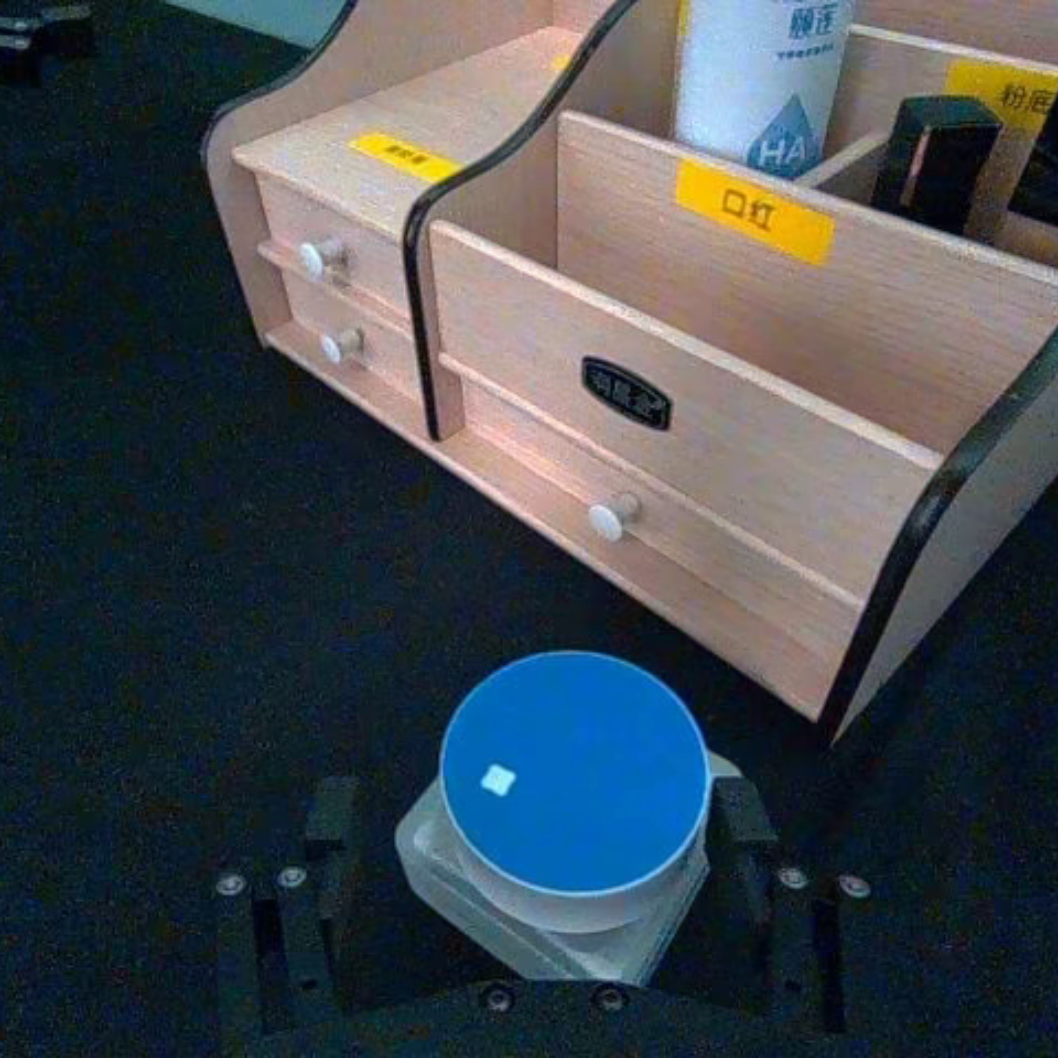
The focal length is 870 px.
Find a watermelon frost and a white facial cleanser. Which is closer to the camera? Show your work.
Watermelon frost: pixel (571, 805), depth ≈ 16.3 cm
White facial cleanser: pixel (765, 67), depth ≈ 23.0 cm
Comparison: 16.3 < 23.0
Answer: watermelon frost
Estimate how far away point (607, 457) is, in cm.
25.4
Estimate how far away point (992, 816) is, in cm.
21.8
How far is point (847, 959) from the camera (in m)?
0.120
